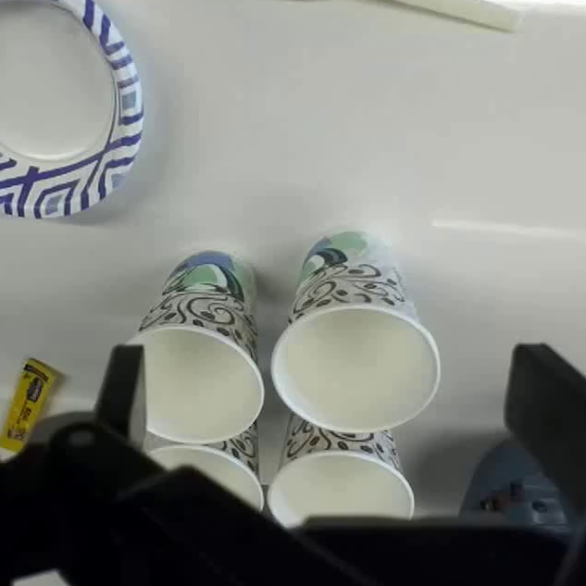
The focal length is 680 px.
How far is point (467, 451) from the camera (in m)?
0.526
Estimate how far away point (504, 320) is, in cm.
46.0
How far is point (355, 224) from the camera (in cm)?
43.8
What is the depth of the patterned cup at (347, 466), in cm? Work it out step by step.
Physical span ≈ 7.2 cm
Edges: (278, 471), (399, 463)
Apparent span = √((399 − 278)² + (471 − 463)²) = 121 px
Depth = focal length × physical span / apparent span = 680 × 7.2 / 121 = 40.5 cm
